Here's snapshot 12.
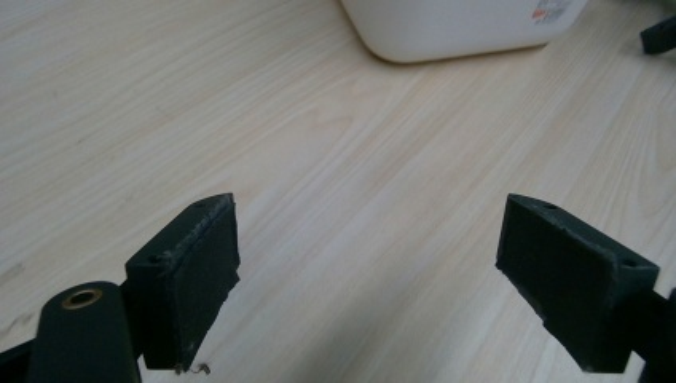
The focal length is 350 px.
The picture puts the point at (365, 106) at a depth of twenty-three centimetres.
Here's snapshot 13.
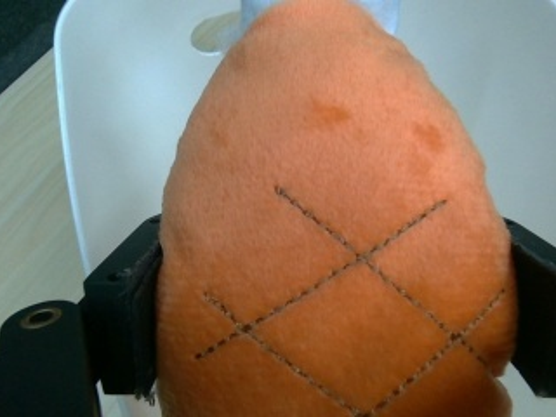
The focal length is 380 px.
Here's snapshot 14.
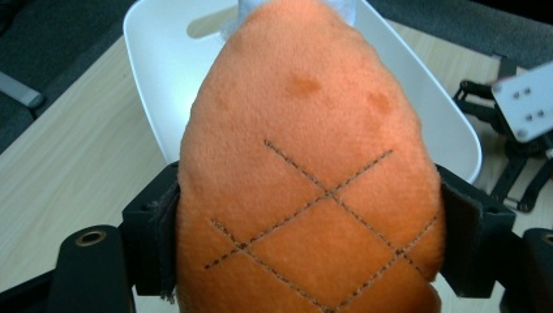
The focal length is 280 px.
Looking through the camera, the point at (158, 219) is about seven centimetres away.
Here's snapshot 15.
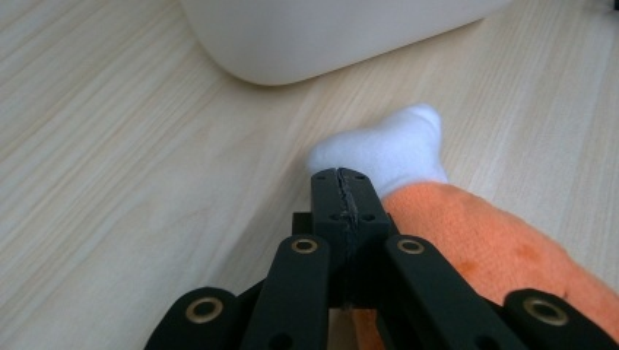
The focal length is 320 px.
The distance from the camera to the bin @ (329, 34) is twelve centimetres.
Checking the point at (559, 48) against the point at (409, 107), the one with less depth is the point at (409, 107).
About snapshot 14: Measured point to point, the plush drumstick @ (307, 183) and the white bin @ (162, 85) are twenty-seven centimetres apart.
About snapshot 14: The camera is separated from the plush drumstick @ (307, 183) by six centimetres.
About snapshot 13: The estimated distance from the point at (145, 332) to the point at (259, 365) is two centimetres.
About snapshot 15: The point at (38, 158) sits thirteen centimetres from the camera.
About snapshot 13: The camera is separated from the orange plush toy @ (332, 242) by six centimetres.
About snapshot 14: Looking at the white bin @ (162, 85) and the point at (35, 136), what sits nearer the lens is the white bin @ (162, 85).
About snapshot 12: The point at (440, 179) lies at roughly twenty centimetres from the camera.
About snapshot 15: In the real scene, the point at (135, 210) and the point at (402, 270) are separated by eleven centimetres, point to point.
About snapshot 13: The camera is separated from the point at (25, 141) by thirty centimetres.
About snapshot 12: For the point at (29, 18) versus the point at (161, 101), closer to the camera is the point at (161, 101).
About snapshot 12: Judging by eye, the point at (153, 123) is twenty-two centimetres from the camera.
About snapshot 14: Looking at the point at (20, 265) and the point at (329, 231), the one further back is the point at (20, 265).
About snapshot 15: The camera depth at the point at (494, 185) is fourteen centimetres.
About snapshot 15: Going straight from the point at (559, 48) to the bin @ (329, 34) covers fourteen centimetres.
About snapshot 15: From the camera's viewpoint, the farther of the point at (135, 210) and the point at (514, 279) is the point at (135, 210).
